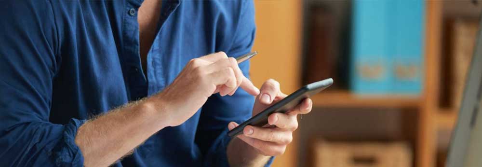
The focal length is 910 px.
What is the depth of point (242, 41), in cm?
140.7
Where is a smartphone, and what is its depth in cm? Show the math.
Pixel: (283, 105)
Edge pixels: (227, 135), (332, 79)
Size in pixels = sqrt((332 - 227)^2 + (135 - 79)^2) = 119 px
Actual size: about 15.0 cm
Distance from the camera = focal length * actual size / size in pixels = 910 * 15.0 / 119 = 114.7 cm
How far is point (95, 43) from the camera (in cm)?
124.7
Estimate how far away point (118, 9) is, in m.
1.271
